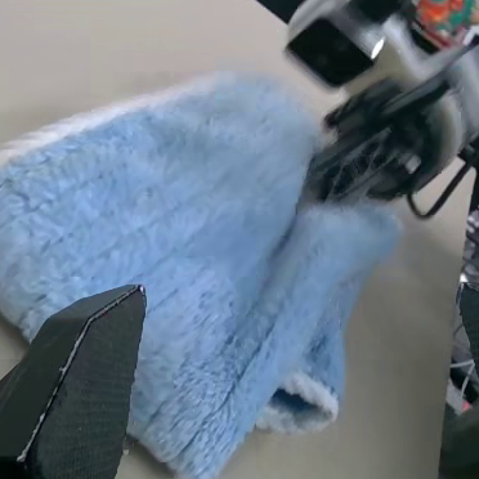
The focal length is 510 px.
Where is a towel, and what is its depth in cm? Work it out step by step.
Location: (169, 191)
Endpoints: (77, 116), (327, 424)
Size in the image = sqrt((327 - 77)^2 + (424 - 116)^2) = 397 px
True size: about 14.0 cm
Distance = focal length * true size / size in the image = 510 * 14.0 / 397 = 18.0 cm
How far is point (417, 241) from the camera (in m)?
0.397
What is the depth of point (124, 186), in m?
0.178
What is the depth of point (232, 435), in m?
0.155
